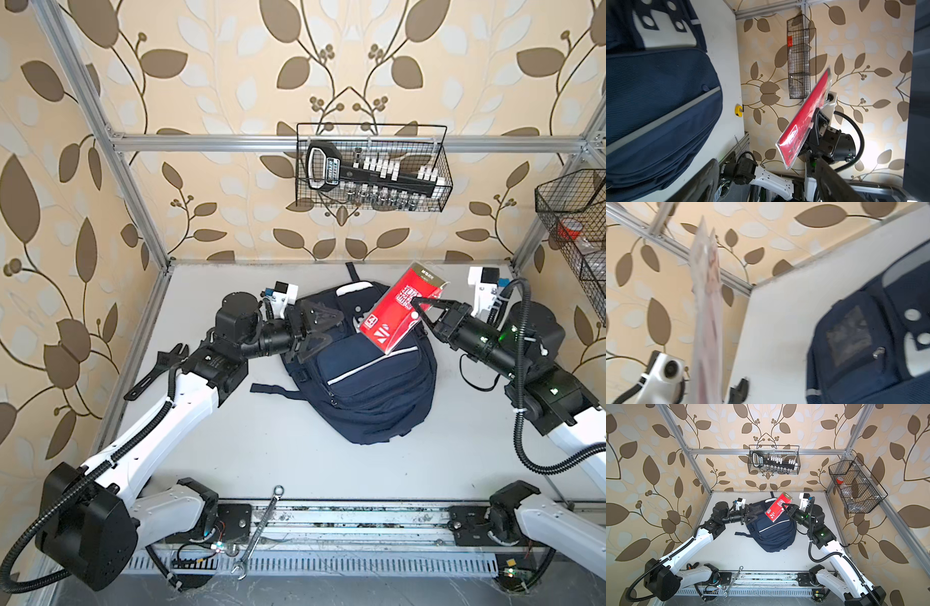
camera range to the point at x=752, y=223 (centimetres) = 70.4
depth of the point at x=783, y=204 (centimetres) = 63.7
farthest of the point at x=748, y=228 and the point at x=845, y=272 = point at x=748, y=228
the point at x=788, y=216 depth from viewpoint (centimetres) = 66.5
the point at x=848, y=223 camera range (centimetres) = 66.2
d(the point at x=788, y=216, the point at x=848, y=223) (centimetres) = 14.0
